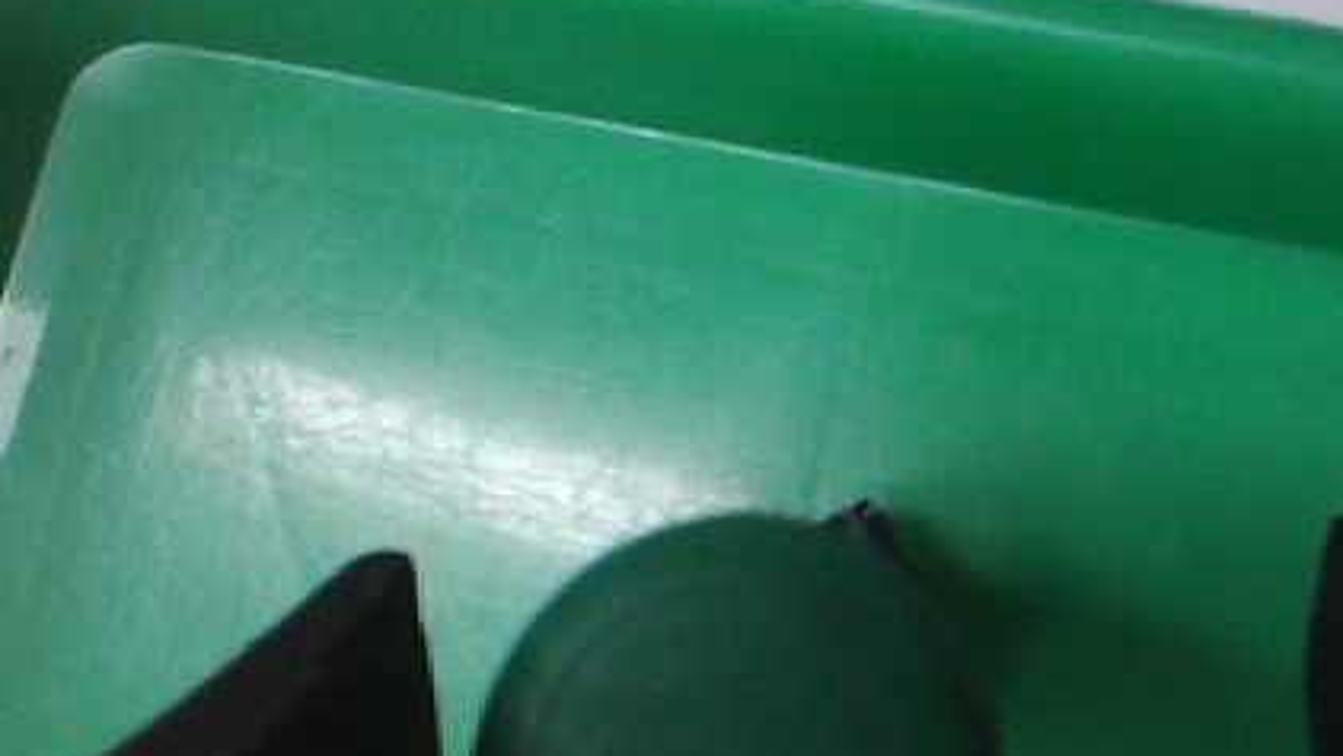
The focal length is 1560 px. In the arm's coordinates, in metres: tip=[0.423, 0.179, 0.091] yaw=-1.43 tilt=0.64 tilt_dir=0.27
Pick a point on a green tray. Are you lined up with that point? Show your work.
Green tray: pixel (1127, 288)
Where the gripper would land if it went straight down: (889, 655)
Offset right in the image ≈ 0.024 m
Offset up in the image ≈ 0.041 m
Image right, in the arm's axes = (cos(yaw), sin(yaw)) = (cos(-1.43), sin(-1.43)) = (0.140, -0.990)
Image up, in the arm's axes = (-sin(yaw), cos(yaw)) = (0.990, 0.140)
Move = offset right * image right + offset up * image up = 0.024 * (0.140, -0.990) + 0.041 * (0.990, 0.140) = (0.044, -0.018) m
New position = tip + move = (0.423, 0.179) + (0.044, -0.018) = (0.467, 0.161) m
Length of the move = sqrt(0.044^2 + (-0.018)^2) = 0.048 m
Lined up (within 0.02 m)? 0.048 >= 0.02, so no
